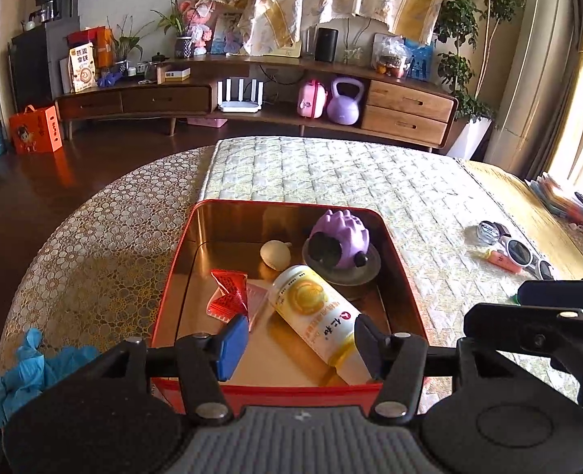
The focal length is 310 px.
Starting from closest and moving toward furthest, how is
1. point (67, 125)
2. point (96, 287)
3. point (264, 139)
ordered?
point (96, 287)
point (264, 139)
point (67, 125)

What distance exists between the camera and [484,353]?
0.246 ft

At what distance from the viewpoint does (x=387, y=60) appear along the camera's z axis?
4.738 feet

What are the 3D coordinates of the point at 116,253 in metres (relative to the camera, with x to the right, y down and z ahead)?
(-0.200, 0.018, 0.309)

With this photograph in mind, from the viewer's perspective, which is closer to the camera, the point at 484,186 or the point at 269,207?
the point at 269,207

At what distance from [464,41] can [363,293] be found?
182.4cm

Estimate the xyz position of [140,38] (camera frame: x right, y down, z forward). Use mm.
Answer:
(-1014, -1324, 1536)

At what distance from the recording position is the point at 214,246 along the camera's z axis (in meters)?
0.312

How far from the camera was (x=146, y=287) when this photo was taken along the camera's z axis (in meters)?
0.278

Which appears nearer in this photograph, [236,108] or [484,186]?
[484,186]

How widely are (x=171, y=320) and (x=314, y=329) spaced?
108 millimetres

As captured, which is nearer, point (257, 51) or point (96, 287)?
point (96, 287)

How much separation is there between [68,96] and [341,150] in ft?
6.382

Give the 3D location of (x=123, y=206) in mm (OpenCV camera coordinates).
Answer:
(-232, -44, 377)

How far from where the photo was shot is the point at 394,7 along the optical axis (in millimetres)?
1276

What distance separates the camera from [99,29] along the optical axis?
1.387 meters

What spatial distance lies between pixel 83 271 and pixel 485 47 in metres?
2.019

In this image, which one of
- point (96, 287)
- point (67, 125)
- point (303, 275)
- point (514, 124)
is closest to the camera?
point (303, 275)

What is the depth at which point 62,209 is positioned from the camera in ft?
3.669

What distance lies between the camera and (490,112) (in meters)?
1.447

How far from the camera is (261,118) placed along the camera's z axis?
5.288ft

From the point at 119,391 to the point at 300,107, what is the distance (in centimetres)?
167.8

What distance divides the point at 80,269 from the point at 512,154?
207.8cm
